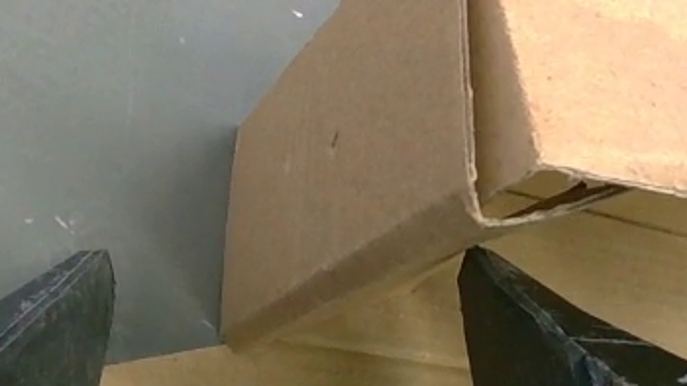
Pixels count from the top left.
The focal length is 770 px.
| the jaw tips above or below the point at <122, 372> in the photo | Above. |
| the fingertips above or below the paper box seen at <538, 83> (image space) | Below. |
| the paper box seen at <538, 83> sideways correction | Right by 2.9 cm. |
